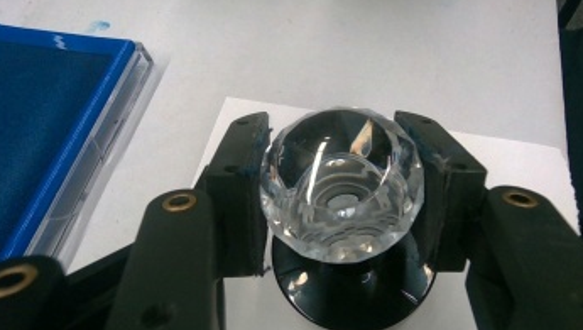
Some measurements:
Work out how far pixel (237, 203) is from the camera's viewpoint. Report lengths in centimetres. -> 8.1
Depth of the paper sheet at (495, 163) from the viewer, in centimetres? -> 13.7
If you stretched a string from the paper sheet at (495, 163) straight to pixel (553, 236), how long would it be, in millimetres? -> 82
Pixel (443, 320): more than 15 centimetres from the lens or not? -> no
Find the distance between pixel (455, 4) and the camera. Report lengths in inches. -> 6.8
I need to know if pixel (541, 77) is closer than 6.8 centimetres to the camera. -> no
